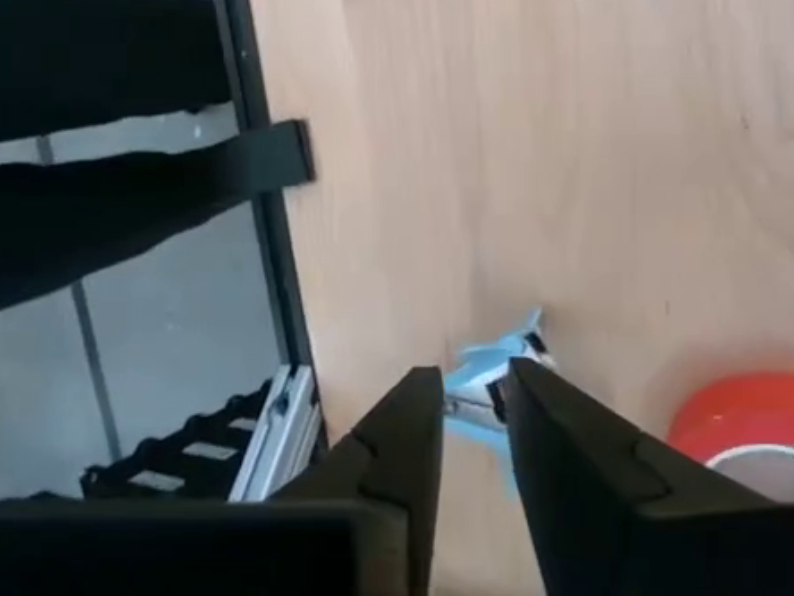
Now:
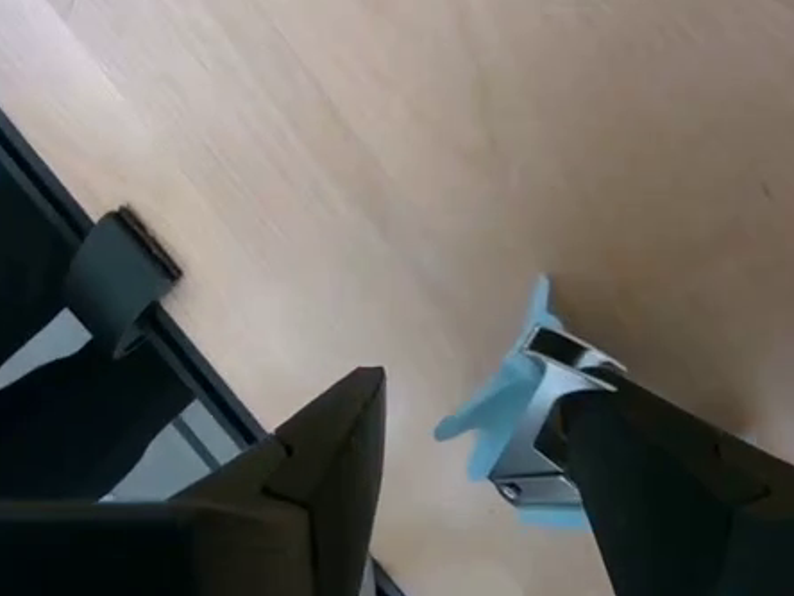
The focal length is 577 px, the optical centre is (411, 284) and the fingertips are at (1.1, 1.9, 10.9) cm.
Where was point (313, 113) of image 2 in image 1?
[469, 143]
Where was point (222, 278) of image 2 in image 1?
[344, 196]
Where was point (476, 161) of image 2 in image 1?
[545, 222]
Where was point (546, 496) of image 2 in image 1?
[472, 417]
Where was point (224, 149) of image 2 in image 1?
[400, 124]
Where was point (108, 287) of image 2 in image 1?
[247, 164]
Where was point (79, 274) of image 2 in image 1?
[234, 149]
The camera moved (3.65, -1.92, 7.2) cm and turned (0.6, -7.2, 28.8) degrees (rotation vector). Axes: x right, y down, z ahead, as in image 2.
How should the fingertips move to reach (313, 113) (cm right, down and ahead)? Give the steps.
Same point in image 1: (469, 143)
Lens distortion: small
Without the rotation = (469, 143) rotated by (-0.6, 7.2, -28.8) degrees = (465, 119)
Parallax in x = 465 - 313 = 152 px
Pixels from centre = 465 - 411 = 54 px
Depth = (focal length * move right - pixels from centre * move ahead) / parallax = (577 * 3.65 - 54 * 7.2) / 152 = (2106.05 - 388.8) / 152 = 1717.25 / 152 = 11.3 cm
Right of the camera = (x - centre x) * depth / focal length = (313 - 411) * 11.3 / 577 = -1.9 cm
Down from the camera = (y - centre y) * depth / focal length = (113 - 284) * 11.3 / 577 = -3.3 cm
Offset = (right, down, depth) - fingertips = (-1.9, -3.3, 11.3) - (1.1, 1.9, 10.9) = (-3.0, -5.2, 0.4) cm
Between the fingers? no
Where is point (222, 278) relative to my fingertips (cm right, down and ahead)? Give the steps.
Same point in image 1: (344, 196)
Lens distortion: small
Without the rotation = (344, 196) rotated by (-0.6, 7.2, -28.8) degrees = (382, 228)
Parallax in x = 382 - 222 = 160 px
Pixels from centre = 382 - 411 = -29 px
Depth = (focal length * move right - pixels from centre * move ahead) / parallax = (577 * 3.65 - (-29) * 7.2) / 160 = (2106.05 - (-208.8)) / 160 = 2314.85 / 160 = 14.5 cm
Right of the camera = (x - centre x) * depth / focal length = (222 - 411) * 14.5 / 577 = -4.7 cm
Down from the camera = (y - centre y) * depth / focal length = (278 - 284) * 14.5 / 577 = -0.2 cm
Offset = (right, down, depth) - fingertips = (-4.7, -0.2, 14.5) - (1.1, 1.9, 10.9) = (-5.8, -2.1, 3.6) cm
Between the fingers? no
